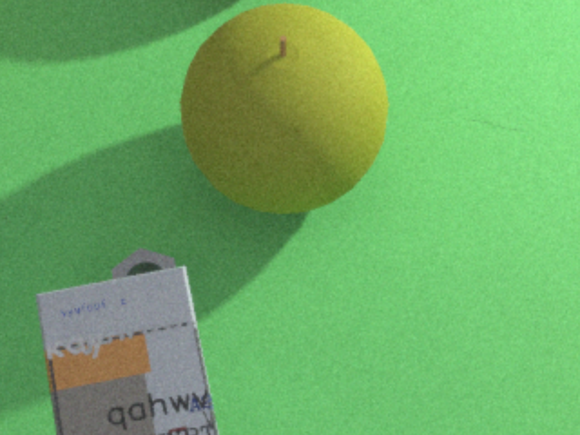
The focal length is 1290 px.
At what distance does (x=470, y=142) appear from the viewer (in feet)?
1.834

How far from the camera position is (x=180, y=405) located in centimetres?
30.9

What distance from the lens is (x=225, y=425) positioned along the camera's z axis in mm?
501

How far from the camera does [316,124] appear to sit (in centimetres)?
48.4
